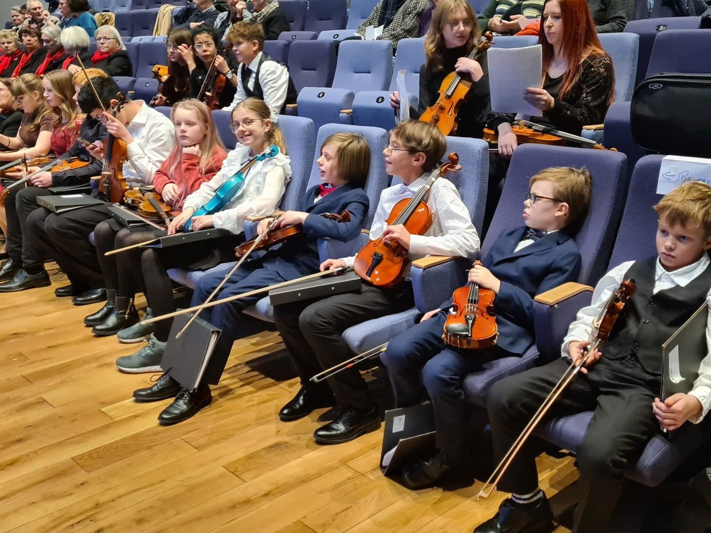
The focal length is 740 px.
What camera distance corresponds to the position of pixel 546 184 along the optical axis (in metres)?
2.16

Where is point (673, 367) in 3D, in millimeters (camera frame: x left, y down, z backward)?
(-694, 220, -1637)

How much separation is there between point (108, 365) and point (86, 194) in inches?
48.6

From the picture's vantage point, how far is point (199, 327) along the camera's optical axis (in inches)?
102

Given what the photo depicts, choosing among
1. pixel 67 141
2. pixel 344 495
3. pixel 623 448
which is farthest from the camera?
pixel 67 141

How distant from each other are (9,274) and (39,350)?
116 centimetres

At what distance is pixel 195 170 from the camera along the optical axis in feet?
10.9

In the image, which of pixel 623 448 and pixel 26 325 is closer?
pixel 623 448

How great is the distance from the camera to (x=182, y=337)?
8.77 ft

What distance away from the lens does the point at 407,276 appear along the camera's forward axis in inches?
97.5

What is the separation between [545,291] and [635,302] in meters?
0.30

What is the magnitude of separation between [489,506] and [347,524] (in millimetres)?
393

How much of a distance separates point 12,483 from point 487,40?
2312 millimetres

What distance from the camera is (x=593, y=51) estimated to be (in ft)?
9.01

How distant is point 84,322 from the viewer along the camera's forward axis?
138 inches

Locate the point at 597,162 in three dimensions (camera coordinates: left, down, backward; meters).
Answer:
(-0.71, -0.31, -2.20)

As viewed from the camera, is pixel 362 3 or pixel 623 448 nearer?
pixel 623 448

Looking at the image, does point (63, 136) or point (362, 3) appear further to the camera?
point (362, 3)

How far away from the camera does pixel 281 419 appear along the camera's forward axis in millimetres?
2561

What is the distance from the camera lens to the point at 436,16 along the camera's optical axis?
3.11 meters

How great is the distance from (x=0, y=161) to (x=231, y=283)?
262 cm

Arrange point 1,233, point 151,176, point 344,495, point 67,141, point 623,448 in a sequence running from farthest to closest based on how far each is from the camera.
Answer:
point 1,233 → point 67,141 → point 151,176 → point 344,495 → point 623,448

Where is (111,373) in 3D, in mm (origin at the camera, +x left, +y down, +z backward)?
(979, 431, -2981)
